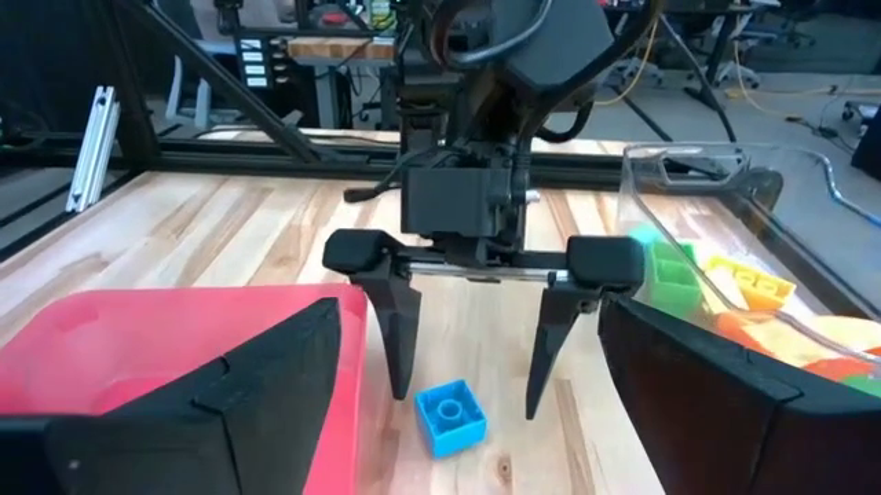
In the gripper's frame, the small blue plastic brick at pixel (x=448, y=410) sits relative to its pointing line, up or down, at thirteen centimetres down.
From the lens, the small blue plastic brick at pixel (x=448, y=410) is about twenty-six centimetres away.
